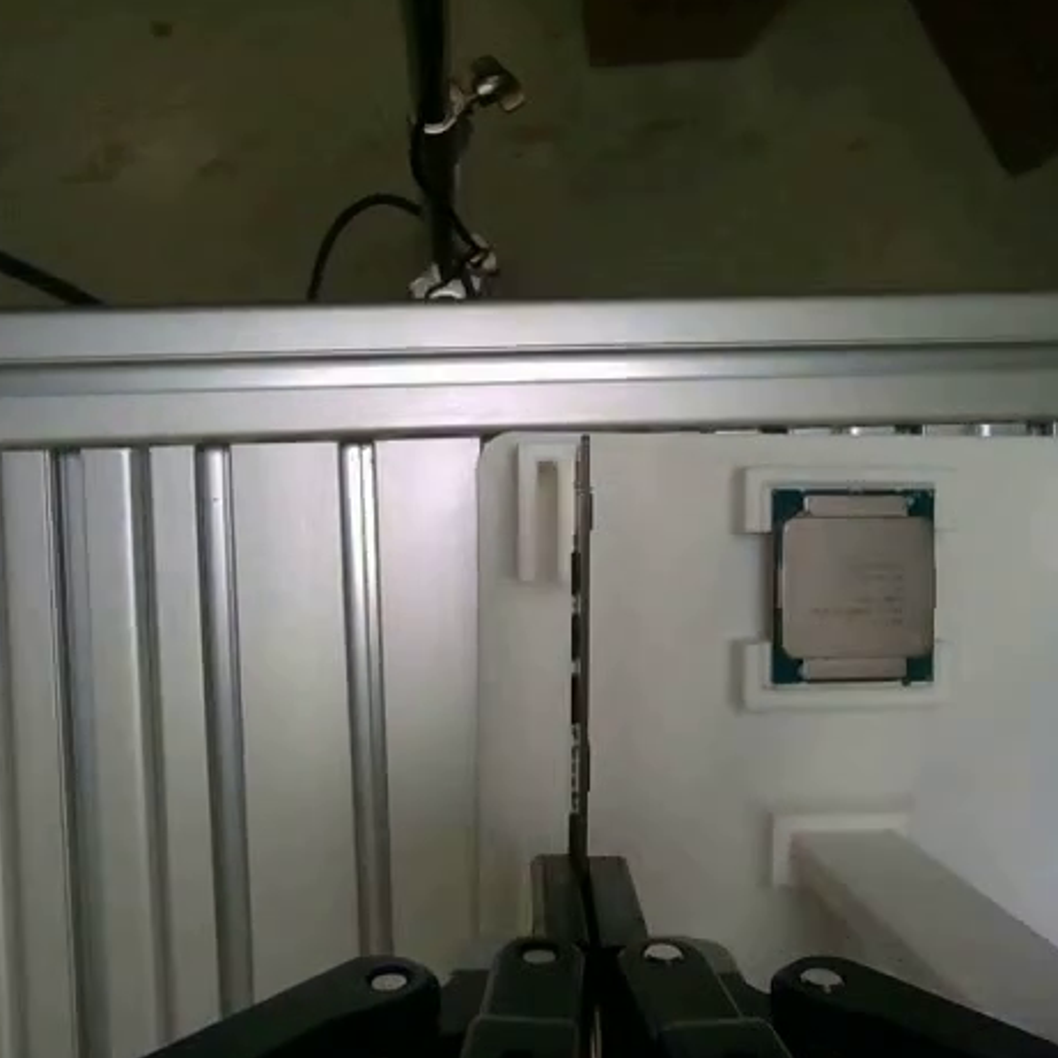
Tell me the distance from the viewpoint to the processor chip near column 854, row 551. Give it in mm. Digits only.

240

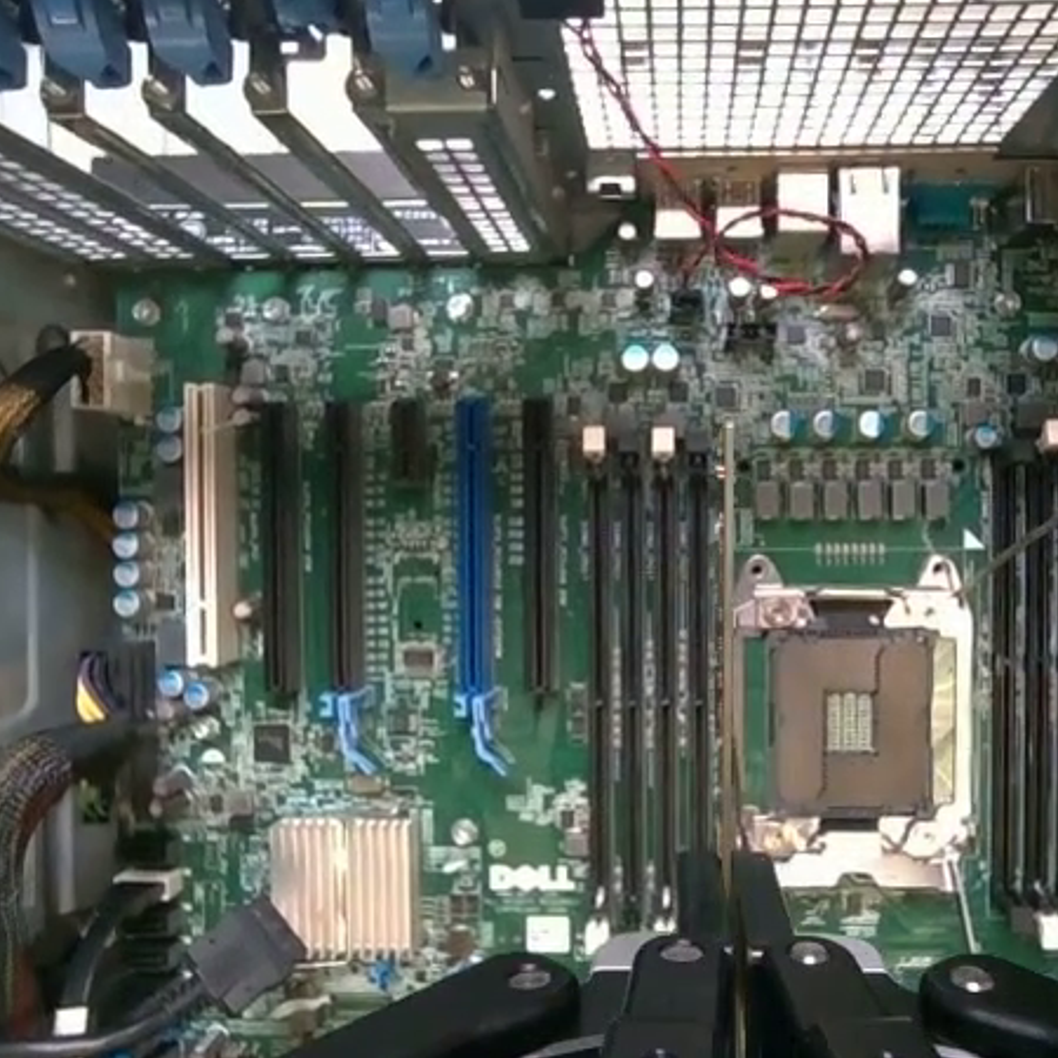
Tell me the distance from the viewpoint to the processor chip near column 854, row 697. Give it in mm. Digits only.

289

